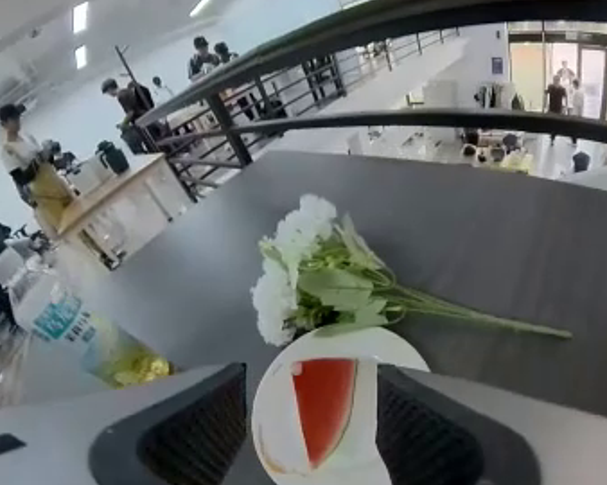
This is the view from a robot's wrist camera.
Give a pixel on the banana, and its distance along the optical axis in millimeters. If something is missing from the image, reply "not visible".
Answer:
not visible
